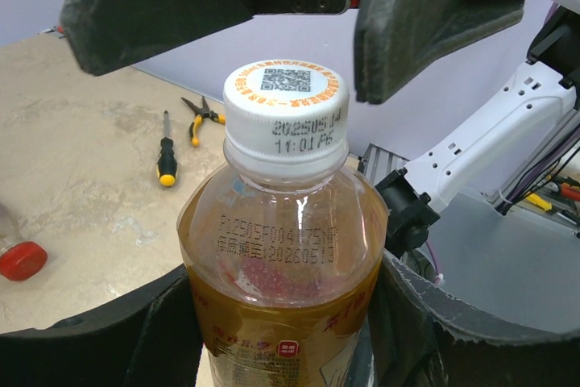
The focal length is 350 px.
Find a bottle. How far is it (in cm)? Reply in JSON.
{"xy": [283, 221], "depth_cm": 8.8}
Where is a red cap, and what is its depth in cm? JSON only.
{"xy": [20, 264], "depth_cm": 35.3}
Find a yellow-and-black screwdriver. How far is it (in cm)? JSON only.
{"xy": [167, 164], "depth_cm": 51.3}
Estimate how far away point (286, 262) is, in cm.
8.8
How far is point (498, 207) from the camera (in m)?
0.715
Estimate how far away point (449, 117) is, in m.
0.672
